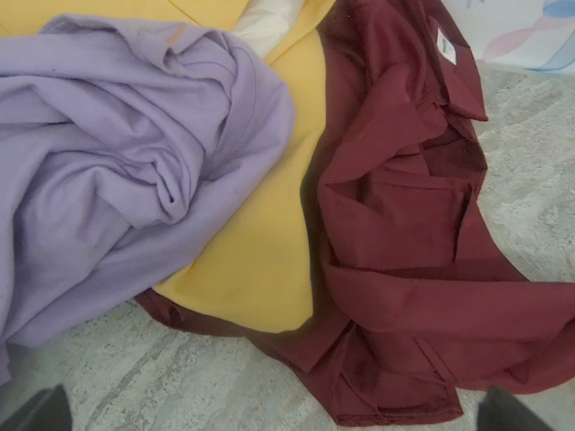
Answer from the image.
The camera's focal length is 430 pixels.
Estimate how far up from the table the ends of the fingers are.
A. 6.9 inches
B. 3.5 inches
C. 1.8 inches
A.
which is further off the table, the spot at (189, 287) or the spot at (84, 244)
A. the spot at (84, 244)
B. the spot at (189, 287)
A.
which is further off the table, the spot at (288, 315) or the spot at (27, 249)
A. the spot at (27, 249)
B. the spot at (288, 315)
A.
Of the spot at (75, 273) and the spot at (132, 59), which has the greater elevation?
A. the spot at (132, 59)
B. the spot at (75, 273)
A.
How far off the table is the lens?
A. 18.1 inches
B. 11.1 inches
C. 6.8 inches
B.
